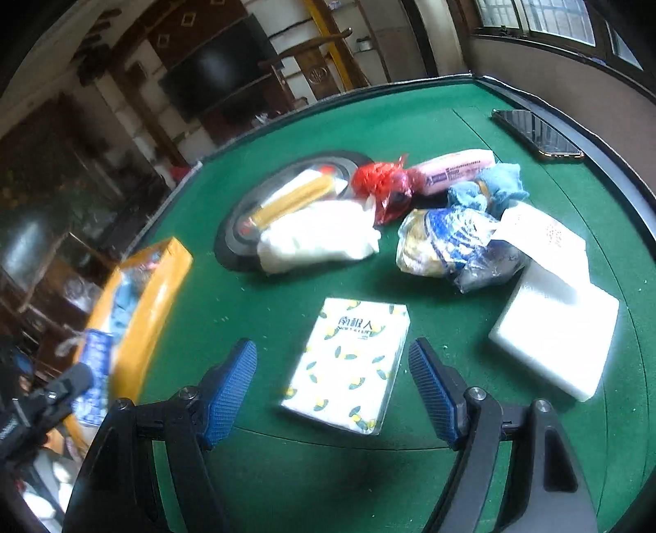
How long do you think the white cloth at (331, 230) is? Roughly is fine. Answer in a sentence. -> The estimate for the length of the white cloth at (331, 230) is 9 centimeters.
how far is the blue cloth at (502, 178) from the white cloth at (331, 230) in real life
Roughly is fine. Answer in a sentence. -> A string stretched from the white cloth at (331, 230) to the blue cloth at (502, 178) would measure 14 centimeters.
